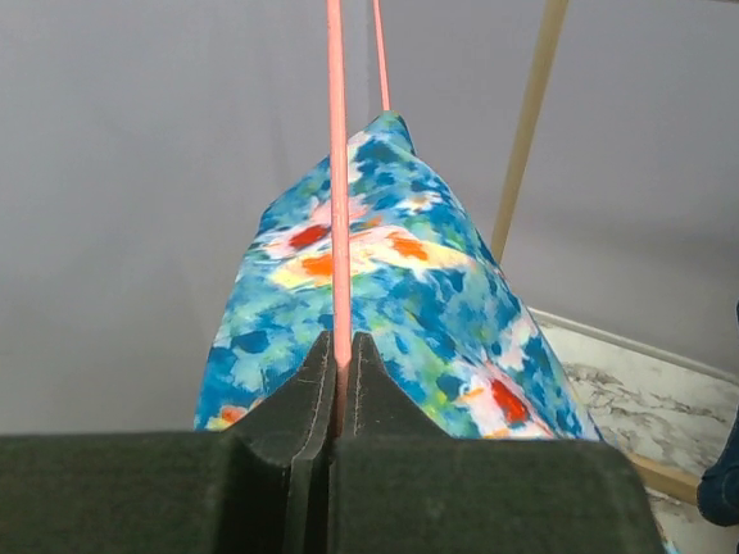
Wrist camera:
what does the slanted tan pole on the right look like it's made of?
it looks like it's made of wood.
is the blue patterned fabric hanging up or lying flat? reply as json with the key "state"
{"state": "hanging up"}
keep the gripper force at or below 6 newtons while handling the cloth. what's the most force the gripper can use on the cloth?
the gripper can use at most 6 newtons.
How far away from the viewer does the spot at pixel (220, 249) sit in inches? Format: JSON
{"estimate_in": 19.4}
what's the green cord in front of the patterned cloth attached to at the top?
the cord is pink, not green, and its top is out of view
Not the pixel distance, the real one: how far is the spot at pixel (220, 249) from the spot located at (394, 262) in inches? Format: JSON
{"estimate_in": 13.1}
Estimate the distance from the camera to the spot at pixel (82, 35). Measure in inches. Format: JSON
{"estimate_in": 11.8}
